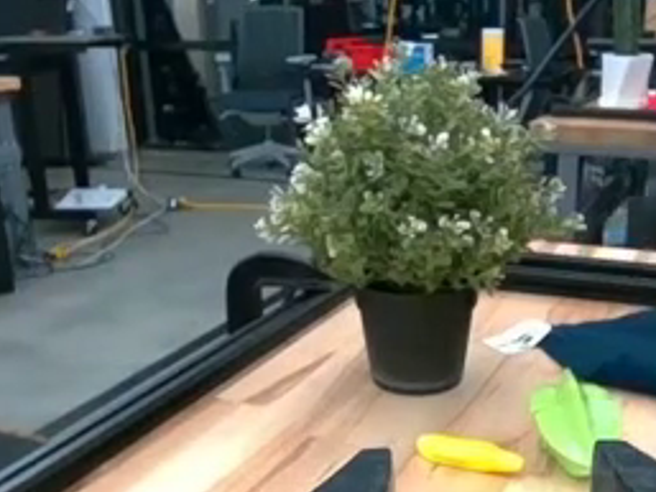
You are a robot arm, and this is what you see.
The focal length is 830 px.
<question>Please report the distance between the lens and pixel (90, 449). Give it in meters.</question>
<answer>Around 0.49 m</answer>
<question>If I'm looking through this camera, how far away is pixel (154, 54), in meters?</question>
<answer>Around 5.31 m</answer>
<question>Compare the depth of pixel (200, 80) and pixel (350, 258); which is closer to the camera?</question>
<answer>Pixel (350, 258)</answer>
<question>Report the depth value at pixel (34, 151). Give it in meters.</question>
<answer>Around 4.26 m</answer>
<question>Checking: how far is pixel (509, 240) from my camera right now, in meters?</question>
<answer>Around 0.49 m</answer>
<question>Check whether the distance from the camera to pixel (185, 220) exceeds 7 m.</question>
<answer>No</answer>
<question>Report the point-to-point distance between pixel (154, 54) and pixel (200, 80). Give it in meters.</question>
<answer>Around 0.33 m</answer>
